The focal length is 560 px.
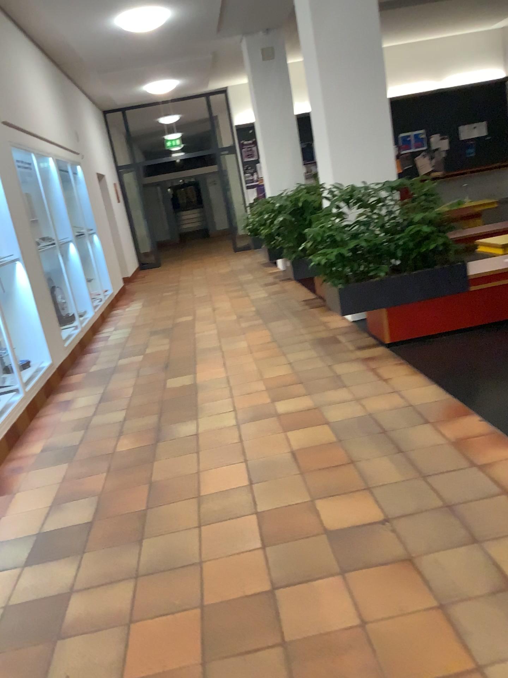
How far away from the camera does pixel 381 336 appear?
4.34 m

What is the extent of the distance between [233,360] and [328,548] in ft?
8.71

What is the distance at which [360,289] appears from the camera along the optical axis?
4.21 m

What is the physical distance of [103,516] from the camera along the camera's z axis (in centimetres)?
265

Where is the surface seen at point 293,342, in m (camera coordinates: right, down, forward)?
(0.35, 0.09, 4.85)

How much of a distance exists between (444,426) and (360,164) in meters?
2.54

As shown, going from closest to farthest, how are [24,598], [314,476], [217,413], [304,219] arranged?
[24,598], [314,476], [217,413], [304,219]

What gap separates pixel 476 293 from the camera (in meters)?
4.23

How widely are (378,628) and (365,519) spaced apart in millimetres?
566

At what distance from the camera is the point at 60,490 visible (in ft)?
9.86

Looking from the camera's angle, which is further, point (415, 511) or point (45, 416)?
point (45, 416)

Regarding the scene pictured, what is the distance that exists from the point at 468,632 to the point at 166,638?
94cm

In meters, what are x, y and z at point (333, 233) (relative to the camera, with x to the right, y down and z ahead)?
(0.61, -0.74, 4.25)

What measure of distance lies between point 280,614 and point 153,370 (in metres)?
3.19

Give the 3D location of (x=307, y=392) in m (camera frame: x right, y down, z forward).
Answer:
(0.36, 0.40, 3.73)

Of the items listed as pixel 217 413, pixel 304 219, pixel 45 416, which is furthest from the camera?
pixel 304 219

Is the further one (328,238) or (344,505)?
(328,238)

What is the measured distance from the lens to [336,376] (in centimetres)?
391

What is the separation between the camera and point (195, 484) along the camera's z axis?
9.17 feet

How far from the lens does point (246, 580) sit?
2047mm

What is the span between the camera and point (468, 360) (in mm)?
3766

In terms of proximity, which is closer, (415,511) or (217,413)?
(415,511)

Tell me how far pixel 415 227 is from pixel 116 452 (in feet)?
8.50
